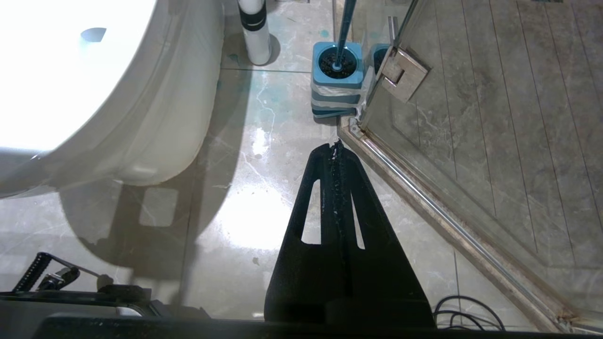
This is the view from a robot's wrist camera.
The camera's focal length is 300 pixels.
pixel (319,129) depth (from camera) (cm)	72
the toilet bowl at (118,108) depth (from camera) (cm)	27
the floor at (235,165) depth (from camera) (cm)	70
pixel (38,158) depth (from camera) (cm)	24
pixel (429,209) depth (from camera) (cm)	63
